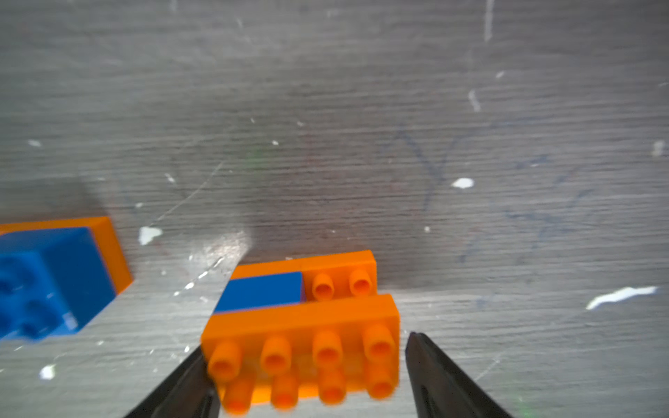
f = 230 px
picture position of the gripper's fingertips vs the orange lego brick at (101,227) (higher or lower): lower
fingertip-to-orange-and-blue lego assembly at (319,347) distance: 28 millimetres
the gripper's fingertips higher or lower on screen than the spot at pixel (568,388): higher
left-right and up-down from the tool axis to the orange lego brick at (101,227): left: 91 millimetres and up: 40 millimetres
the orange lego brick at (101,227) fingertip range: 101 millimetres
